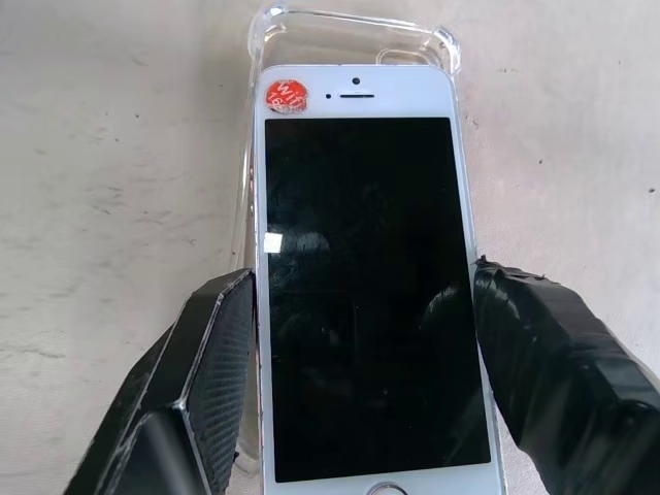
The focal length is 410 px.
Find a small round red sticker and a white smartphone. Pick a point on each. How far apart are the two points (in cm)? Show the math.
Small round red sticker: pixel (285, 95), depth: about 11.3 cm
White smartphone: pixel (376, 402), depth: about 9.4 cm
Gap across the image: about 8.2 cm
Depth gap = 11.3 - 9.4 = 1.9 cm
Total distance = sqrt(gap across the image^2 + depth gap^2) = sqrt(8.2^2 + 1.9^2) = 8.4 cm
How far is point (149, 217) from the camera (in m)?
0.106
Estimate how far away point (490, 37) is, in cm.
12.7
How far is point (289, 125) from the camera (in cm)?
10.8
